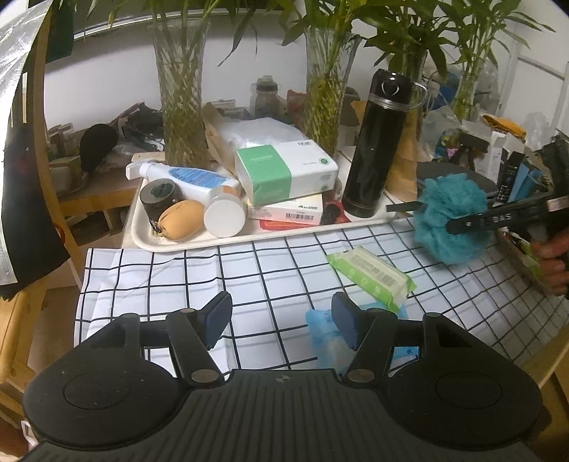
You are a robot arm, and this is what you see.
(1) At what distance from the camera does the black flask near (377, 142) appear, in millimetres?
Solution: 349 mm
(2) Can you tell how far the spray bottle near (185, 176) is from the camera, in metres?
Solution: 0.391 m
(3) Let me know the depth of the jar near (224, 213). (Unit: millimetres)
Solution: 323 mm
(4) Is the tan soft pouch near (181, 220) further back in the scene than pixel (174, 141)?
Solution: Nope
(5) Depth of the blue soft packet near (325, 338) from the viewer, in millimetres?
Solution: 249 mm
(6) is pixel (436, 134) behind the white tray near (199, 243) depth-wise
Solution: Yep
